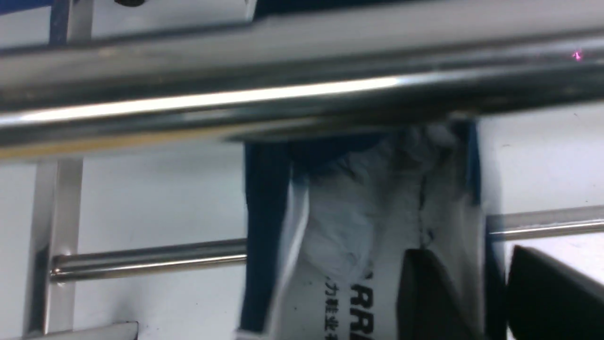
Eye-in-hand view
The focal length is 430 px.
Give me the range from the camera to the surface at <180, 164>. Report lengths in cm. I'd say 26.0 cm.
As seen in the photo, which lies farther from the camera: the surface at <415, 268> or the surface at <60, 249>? The surface at <60, 249> is more distant.
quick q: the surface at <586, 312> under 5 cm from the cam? No
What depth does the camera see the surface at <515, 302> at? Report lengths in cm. Looks like 10.7 cm.
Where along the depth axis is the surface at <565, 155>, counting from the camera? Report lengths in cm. Looks like 24.3 cm.
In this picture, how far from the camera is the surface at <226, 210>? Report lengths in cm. The surface at <226, 210> sits about 25.1 cm away.
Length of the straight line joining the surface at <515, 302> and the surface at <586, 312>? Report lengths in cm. roughly 2.0 cm
